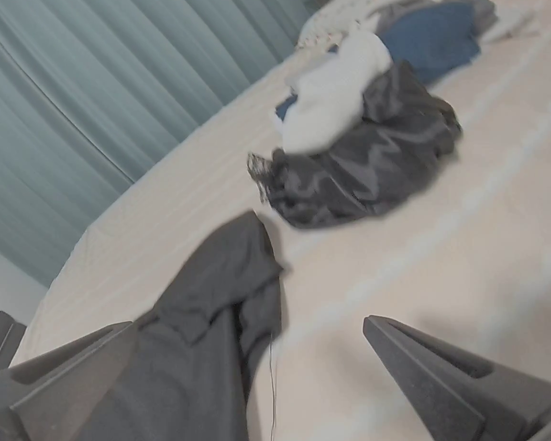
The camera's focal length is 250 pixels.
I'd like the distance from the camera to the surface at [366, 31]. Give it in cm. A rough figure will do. About 24 cm
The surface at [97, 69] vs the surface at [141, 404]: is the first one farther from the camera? Yes
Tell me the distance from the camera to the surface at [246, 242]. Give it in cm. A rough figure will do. About 25 cm
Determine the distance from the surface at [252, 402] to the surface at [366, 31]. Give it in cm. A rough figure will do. About 38 cm
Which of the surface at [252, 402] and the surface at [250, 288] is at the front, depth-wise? The surface at [252, 402]
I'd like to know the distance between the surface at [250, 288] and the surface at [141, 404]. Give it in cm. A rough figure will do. About 17 cm
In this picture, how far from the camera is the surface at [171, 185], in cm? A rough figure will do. About 66 cm
